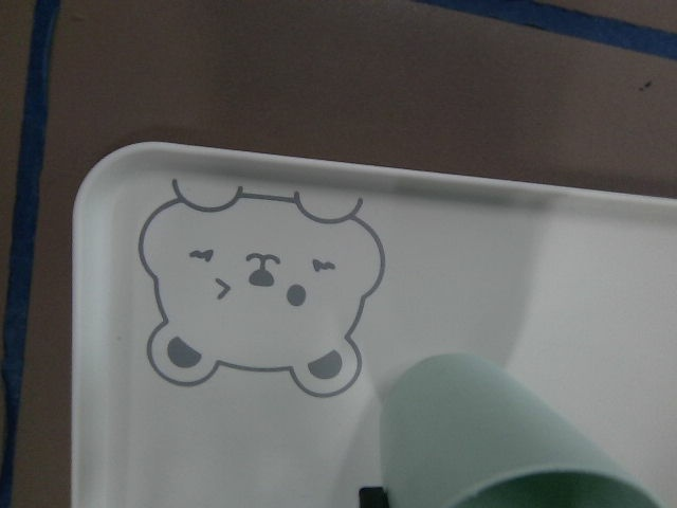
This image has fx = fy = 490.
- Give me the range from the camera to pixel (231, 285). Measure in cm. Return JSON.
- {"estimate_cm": 20.9}
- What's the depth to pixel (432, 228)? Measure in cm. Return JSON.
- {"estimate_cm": 20.8}
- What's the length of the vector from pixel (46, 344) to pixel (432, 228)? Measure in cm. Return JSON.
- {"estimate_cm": 17.4}
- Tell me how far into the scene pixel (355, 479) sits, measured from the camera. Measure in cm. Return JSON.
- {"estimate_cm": 22.8}
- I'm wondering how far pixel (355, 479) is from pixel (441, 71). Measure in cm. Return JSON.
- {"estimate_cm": 18.5}
